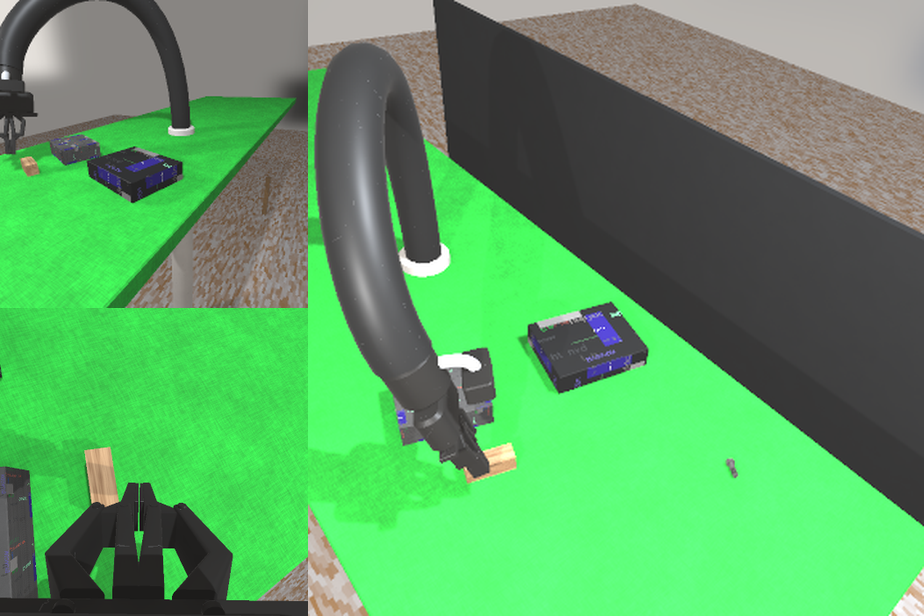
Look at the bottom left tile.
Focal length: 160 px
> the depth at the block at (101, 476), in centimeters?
Roughly 14.3 centimeters.
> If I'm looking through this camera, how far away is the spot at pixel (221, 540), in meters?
Roughly 0.191 meters.
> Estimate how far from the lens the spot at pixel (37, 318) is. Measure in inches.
Roughly 6.8 inches.
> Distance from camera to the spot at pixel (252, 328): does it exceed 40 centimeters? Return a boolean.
False
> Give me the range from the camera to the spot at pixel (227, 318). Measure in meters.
Roughly 0.245 meters.
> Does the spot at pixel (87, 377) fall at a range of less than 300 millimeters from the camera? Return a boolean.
True
